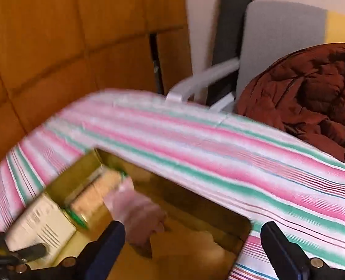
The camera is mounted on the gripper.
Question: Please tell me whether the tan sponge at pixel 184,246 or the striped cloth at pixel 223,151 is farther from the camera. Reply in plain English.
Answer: The striped cloth.

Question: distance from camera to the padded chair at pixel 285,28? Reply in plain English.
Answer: 59.7 cm.

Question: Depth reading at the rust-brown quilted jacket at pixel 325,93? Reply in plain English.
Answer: I'd estimate 50.2 cm.

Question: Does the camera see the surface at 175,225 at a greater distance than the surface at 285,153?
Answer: no

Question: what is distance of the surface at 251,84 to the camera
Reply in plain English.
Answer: 69.3 cm.

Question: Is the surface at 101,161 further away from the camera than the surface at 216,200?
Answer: yes

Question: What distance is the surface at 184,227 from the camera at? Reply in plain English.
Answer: Roughly 20.7 cm.

